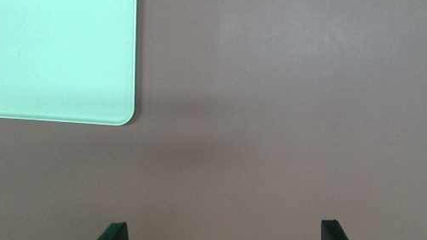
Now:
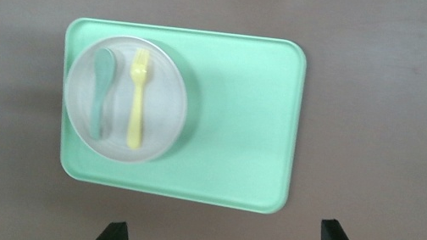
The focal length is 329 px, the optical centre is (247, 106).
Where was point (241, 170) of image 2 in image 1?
[98, 92]
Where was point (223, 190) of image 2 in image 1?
[85, 111]
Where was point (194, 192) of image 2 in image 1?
[61, 115]
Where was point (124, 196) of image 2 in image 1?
[2, 126]
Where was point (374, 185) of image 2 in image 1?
[202, 94]
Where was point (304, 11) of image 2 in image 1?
out of view
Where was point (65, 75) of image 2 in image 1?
out of view
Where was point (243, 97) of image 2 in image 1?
[93, 31]
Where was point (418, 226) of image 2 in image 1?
[240, 123]
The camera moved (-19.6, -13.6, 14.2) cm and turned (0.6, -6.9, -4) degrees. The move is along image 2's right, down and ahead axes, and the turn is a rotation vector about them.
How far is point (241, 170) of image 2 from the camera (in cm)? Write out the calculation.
Same point in image 1: (98, 92)
Lens distortion: small
Corrected for the turn = (98, 92) rotated by (-0.6, 6.9, 4) degrees = (145, 87)
Shift in x = 145 - 241 = -96 px
Pixels from centre = 145 - 247 = -102 px
Depth = (focal length × move right - pixels from centre × move ahead) / shift = (329 × (-19.6) - (-102) × 14.2) / (-96) = (-6448.4 - (-1448.4)) / (-96) = -5000 / (-96) = 52.1 cm
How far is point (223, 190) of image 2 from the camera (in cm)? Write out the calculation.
Same point in image 1: (85, 111)
Lens distortion: small
Corrected for the turn = (85, 111) rotated by (-0.6, 6.9, 4) degrees = (132, 105)
Shift in x = 132 - 223 = -91 px
Pixels from centre = 132 - 247 = -115 px
Depth = (focal length × move right - pixels from centre × move ahead) / shift = (329 × (-19.6) - (-115) × 14.2) / (-91) = (-6448.4 - (-1633)) / (-91) = -4815.4 / (-91) = 52.9 cm
